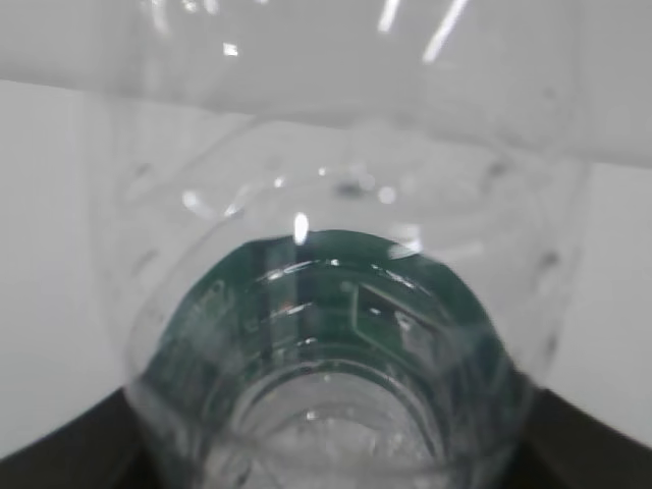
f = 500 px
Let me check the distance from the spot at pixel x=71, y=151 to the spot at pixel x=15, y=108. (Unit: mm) 78
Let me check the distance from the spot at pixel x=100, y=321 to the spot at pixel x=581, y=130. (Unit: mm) 337
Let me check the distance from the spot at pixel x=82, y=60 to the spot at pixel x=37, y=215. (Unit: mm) 185
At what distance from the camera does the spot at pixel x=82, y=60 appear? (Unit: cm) 38.9
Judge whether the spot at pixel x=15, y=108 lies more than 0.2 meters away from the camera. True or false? true
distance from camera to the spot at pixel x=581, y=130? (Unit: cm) 36.6
